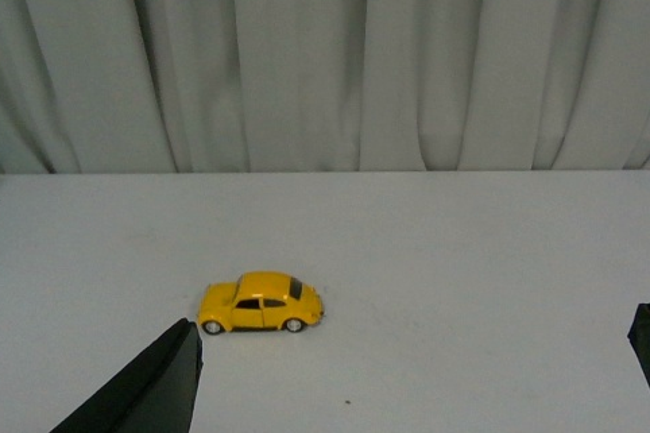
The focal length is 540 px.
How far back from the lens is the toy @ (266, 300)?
43.3 cm

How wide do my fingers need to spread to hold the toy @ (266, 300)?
4.8 cm

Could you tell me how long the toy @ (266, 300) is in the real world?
9.9 cm

